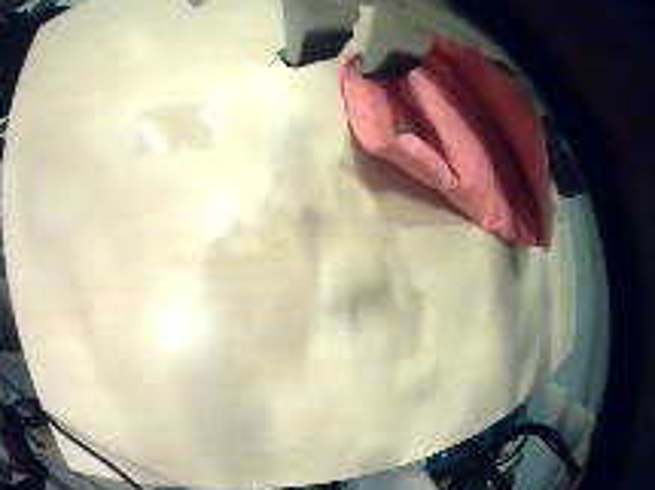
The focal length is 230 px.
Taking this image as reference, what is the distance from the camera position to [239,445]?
0.462ft

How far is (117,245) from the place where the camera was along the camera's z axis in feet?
0.428

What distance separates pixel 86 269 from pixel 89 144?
0.122 m

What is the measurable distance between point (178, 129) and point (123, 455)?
1.071 feet

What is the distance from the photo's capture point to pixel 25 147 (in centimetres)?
10.5

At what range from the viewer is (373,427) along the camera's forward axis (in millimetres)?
187

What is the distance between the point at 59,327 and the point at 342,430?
292 mm

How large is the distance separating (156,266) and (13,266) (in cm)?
18.1

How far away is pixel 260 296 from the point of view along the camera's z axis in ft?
0.537

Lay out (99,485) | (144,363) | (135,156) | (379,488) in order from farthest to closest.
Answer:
(99,485) → (379,488) → (135,156) → (144,363)

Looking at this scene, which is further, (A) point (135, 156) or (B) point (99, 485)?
(B) point (99, 485)

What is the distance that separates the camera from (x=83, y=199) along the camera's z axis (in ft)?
0.411

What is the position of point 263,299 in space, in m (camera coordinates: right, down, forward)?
(-0.045, 0.039, 0.164)

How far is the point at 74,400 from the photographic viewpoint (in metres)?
0.084

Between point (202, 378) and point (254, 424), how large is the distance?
0.063 m

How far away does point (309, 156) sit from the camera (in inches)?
7.56

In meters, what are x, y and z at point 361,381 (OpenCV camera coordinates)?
(0.038, 0.110, 0.185)

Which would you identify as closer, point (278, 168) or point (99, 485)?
point (278, 168)

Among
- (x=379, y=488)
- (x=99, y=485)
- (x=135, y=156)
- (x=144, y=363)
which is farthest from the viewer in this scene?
(x=99, y=485)

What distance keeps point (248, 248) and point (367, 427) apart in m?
0.195

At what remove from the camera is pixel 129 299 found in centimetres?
12.7

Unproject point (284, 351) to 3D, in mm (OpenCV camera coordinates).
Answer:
(-28, 80, 165)
